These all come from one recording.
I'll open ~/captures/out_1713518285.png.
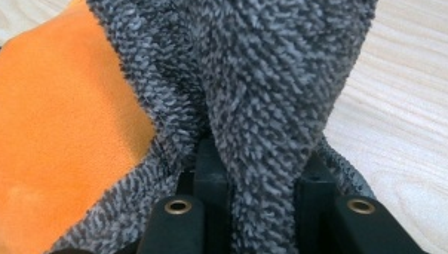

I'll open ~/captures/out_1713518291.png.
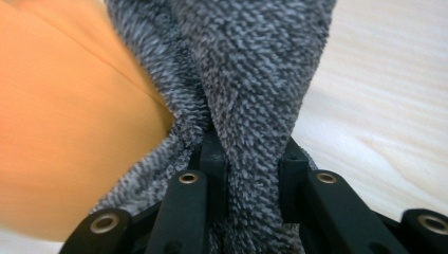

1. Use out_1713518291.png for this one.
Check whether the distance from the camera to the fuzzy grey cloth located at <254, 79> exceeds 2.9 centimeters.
Yes
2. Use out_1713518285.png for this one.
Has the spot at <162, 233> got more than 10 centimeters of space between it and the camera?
No
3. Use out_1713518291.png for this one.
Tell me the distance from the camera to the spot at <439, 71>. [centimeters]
It's 19 centimeters away.
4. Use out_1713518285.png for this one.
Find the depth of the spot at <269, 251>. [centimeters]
Depth: 7 centimeters.
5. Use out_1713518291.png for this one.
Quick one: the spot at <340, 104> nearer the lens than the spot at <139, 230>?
No
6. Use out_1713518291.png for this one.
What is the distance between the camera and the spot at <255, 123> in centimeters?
It's about 7 centimeters away.
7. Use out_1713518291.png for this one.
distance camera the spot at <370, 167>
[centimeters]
Looks like 16 centimeters.
